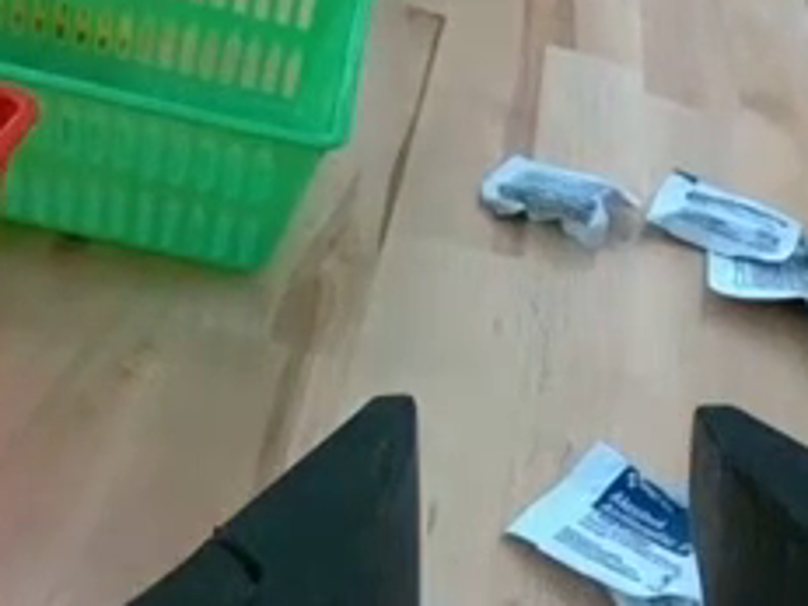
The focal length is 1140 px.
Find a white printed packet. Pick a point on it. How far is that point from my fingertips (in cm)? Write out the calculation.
Where the fingertips would meet: pixel (569, 451), depth: about 11.0 cm
White printed packet: pixel (722, 222), depth: about 40.7 cm
Ahead = object depth - fingertip depth = 40.7 - 11.0 = 29.7 cm
Right of the fingertips: about 8.2 cm
Down from the fingertips: about -3.0 cm
Distance = sqrt(ahead^2 + right^2 + down^2) = sqrt(29.7^2 + 8.2^2 + (-3.0)^2) = 31.0 cm
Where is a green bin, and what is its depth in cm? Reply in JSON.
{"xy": [180, 26], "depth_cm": 38.5}
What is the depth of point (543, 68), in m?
0.48
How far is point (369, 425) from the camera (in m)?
0.10
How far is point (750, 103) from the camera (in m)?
0.50
